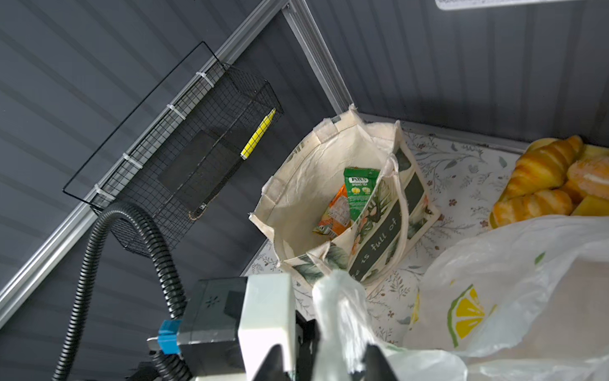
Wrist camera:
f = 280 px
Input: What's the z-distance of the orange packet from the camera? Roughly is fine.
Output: 60 centimetres
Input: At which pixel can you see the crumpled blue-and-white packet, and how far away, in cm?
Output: crumpled blue-and-white packet not found
